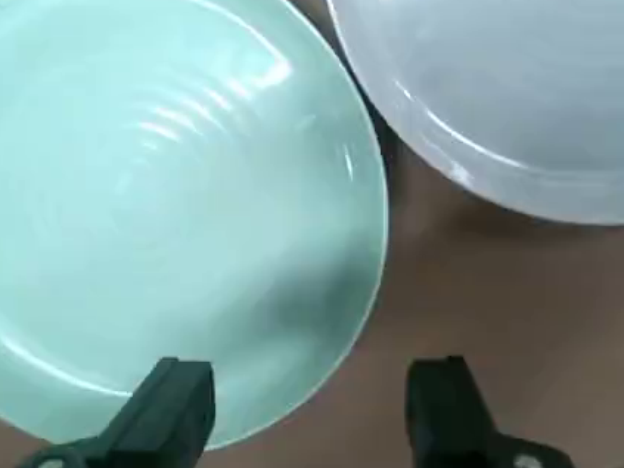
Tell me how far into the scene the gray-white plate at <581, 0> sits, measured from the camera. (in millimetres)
About 183 millimetres.

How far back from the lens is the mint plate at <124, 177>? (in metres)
Close to 0.215 metres.

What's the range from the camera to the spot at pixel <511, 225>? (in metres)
Depth: 0.207 metres.

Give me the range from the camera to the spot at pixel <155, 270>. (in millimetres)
Roughly 224 millimetres from the viewpoint.

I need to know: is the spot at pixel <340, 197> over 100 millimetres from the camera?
Yep.

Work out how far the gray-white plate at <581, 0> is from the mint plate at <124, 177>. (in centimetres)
My estimate is 17.4 centimetres.

